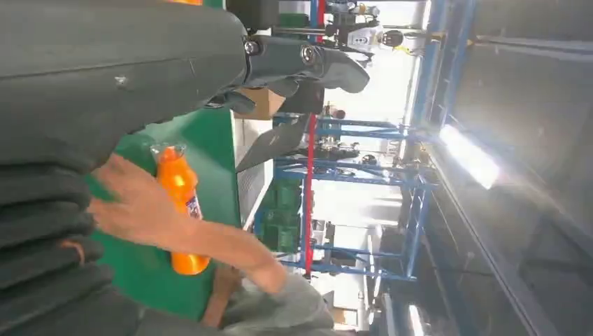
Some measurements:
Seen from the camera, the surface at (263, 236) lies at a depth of 118 inches.
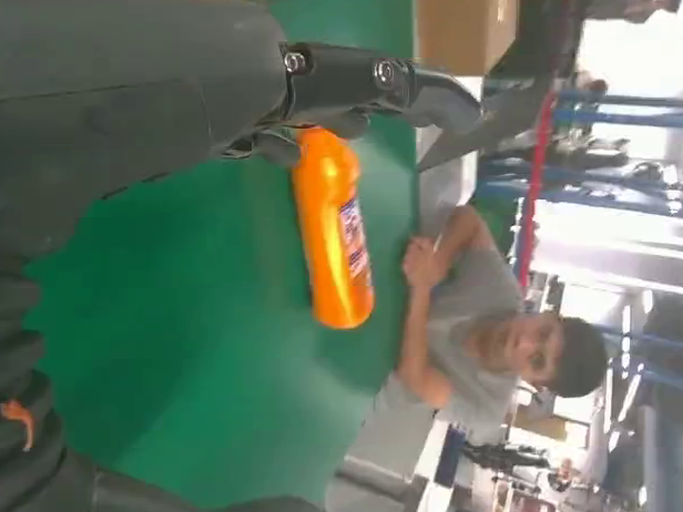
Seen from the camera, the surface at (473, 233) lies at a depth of 44 inches.
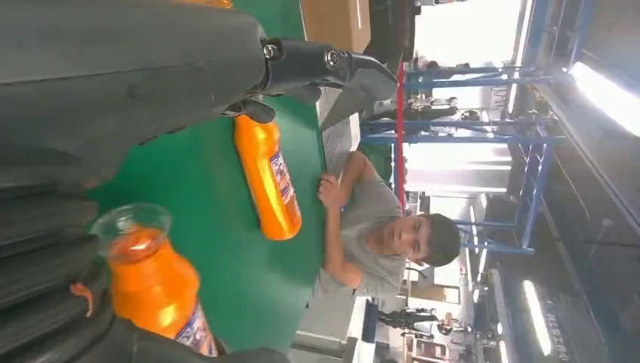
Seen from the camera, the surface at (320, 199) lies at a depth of 36 inches.
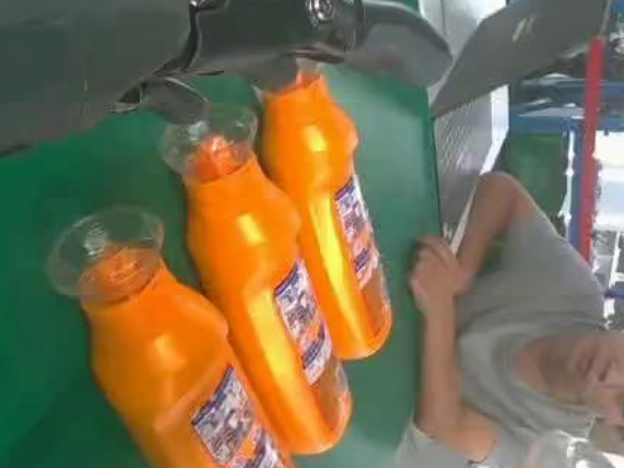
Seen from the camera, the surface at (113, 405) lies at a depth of 13 inches.
